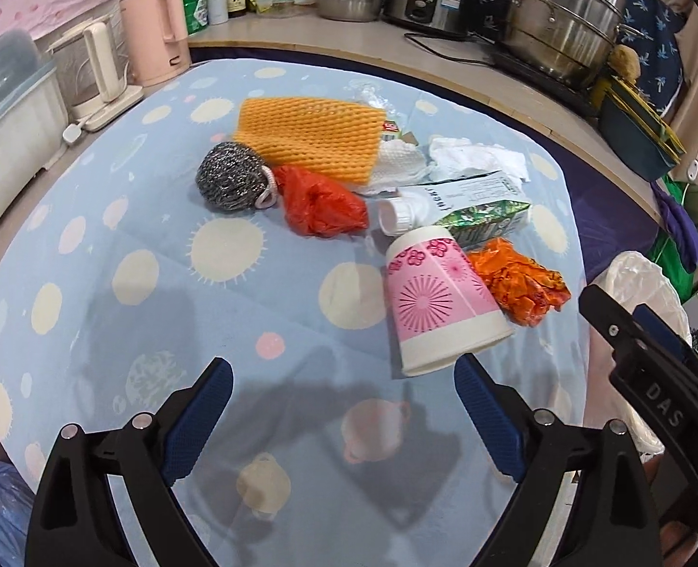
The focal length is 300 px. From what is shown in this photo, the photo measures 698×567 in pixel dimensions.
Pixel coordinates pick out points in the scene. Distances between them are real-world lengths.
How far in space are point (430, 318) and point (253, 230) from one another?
15.3cm

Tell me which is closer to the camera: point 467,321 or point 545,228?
point 467,321

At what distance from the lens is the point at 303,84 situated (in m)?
0.358

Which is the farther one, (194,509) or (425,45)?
(425,45)

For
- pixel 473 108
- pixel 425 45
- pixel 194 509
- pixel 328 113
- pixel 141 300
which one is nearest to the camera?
pixel 194 509

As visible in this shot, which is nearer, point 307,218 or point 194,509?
point 194,509

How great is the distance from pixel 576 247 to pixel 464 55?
0.495 meters

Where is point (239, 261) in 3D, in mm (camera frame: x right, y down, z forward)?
(-83, -16, 213)

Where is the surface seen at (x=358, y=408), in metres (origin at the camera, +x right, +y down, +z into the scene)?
(0.007, 0.079, 0.176)

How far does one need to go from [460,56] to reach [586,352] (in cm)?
60.4

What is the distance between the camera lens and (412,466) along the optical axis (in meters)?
0.161

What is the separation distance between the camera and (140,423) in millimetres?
64

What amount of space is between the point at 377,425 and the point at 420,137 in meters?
0.302

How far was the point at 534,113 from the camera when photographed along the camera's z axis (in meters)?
0.367

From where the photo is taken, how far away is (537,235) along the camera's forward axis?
266 mm

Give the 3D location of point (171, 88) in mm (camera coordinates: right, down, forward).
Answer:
(-297, -325, 350)

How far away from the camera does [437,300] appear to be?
16.4 cm

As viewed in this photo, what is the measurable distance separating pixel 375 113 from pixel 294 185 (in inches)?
3.60

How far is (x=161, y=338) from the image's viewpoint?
0.178m

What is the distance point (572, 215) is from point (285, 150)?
1.188 feet

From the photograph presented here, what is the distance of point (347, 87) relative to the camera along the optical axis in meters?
0.362

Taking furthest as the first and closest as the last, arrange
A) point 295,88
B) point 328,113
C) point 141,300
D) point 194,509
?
1. point 295,88
2. point 328,113
3. point 141,300
4. point 194,509

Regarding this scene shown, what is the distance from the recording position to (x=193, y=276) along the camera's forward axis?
7.98 inches
